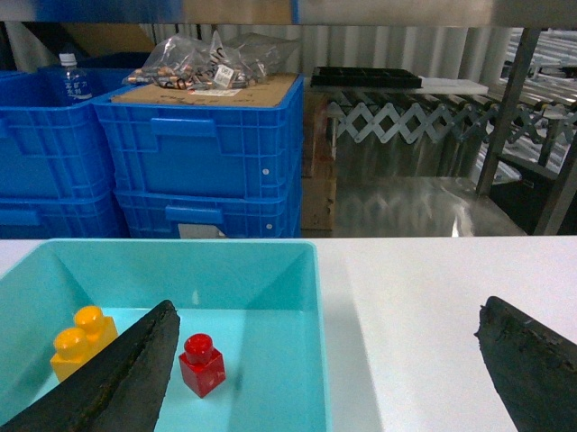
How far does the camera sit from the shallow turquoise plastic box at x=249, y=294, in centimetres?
About 44.1 cm.

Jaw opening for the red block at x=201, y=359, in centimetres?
About 4.3 cm.

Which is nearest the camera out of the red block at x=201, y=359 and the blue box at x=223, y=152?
The red block.

